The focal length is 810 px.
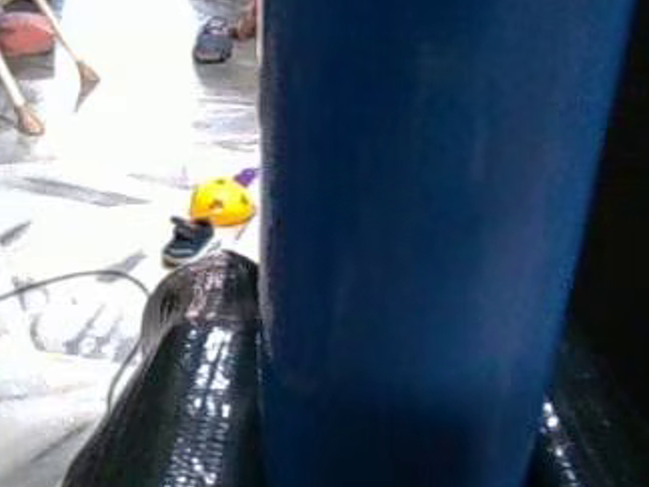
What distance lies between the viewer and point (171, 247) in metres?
1.660

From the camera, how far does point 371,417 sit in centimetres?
5.6

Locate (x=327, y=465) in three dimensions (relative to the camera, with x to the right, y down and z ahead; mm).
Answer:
(0, 16, 58)

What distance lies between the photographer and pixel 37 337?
1408mm

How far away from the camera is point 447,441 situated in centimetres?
5.6

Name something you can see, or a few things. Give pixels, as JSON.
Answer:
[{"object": "shaft", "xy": [429, 177]}]

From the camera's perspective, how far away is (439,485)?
2.27 inches

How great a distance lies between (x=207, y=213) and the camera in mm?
1804

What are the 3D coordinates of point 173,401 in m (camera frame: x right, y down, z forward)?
(-0.012, 0.012, 0.062)

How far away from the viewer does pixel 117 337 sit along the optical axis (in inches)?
56.24

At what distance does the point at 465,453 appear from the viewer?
5.7cm
